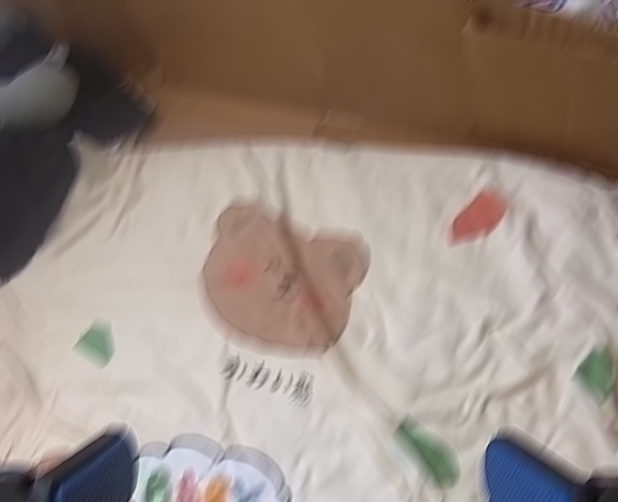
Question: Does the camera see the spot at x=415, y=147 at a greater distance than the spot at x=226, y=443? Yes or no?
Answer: Yes

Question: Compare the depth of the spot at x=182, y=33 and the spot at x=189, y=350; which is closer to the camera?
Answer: spot at x=189, y=350

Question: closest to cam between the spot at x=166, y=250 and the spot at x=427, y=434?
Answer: spot at x=427, y=434

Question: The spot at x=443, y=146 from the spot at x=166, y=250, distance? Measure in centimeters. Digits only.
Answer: 37.7

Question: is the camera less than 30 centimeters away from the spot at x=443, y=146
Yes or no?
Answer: No

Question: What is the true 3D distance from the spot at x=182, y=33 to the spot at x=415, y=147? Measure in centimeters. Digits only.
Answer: 38.4

